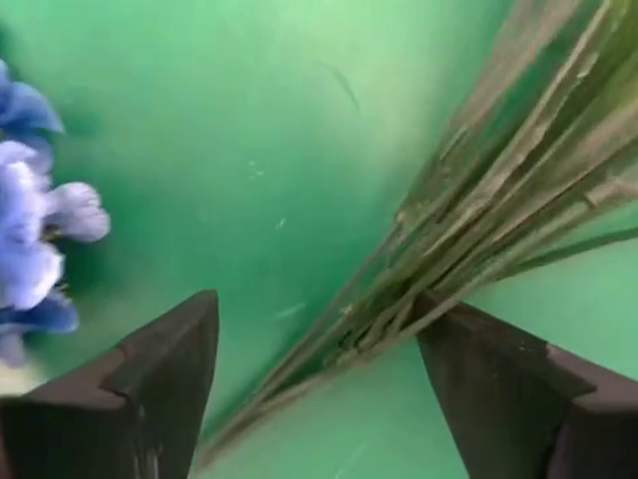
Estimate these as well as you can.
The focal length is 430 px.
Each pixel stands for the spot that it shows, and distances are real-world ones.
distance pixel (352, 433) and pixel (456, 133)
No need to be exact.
84 millimetres.
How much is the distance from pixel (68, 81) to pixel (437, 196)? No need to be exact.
102 millimetres.
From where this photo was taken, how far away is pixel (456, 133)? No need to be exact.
107 millimetres.
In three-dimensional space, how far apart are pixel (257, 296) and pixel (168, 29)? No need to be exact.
74 millimetres.
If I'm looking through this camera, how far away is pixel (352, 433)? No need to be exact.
121 millimetres.
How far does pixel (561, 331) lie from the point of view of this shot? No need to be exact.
114 millimetres.
